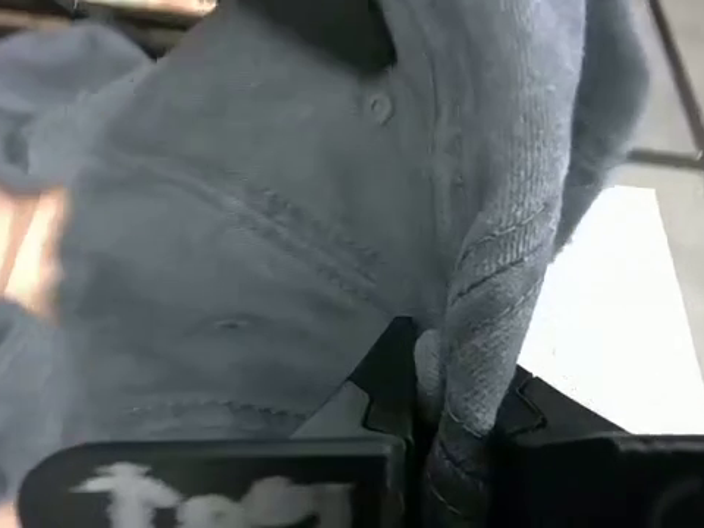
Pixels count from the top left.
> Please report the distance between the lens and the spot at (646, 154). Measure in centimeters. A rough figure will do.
168 cm
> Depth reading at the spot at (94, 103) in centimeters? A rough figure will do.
48 cm
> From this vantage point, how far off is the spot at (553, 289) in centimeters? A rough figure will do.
32 cm
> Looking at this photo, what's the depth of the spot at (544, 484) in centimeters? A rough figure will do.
5 cm
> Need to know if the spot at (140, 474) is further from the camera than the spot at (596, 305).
No
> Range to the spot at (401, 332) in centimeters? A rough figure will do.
9 cm
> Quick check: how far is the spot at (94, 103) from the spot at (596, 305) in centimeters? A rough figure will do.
48 cm
